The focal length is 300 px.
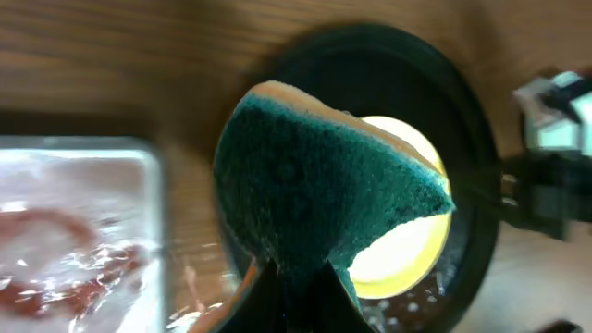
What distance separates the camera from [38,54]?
0.713ft

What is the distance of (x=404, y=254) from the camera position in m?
0.34

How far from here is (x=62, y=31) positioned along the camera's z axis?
224 millimetres

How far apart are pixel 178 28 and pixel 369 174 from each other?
0.24m

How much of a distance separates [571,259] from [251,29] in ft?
2.01

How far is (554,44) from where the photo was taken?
0.50 meters

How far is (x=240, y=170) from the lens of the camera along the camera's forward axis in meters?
0.09

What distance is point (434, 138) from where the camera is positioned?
1.230ft

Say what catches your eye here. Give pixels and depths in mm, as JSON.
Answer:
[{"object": "green sponge", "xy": [314, 185], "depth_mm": 82}]

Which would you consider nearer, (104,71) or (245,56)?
(104,71)

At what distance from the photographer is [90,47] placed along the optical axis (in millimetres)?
230

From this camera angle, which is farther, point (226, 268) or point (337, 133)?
point (226, 268)

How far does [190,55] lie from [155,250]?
0.548 feet

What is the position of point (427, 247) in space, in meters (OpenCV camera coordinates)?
(0.156, 0.095, 0.357)

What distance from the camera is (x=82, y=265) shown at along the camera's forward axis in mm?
224

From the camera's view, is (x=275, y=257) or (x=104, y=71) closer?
(x=275, y=257)

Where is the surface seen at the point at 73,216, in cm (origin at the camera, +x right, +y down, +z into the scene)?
(-16.7, 3.7, 22.2)

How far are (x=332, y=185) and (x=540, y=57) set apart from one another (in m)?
0.58
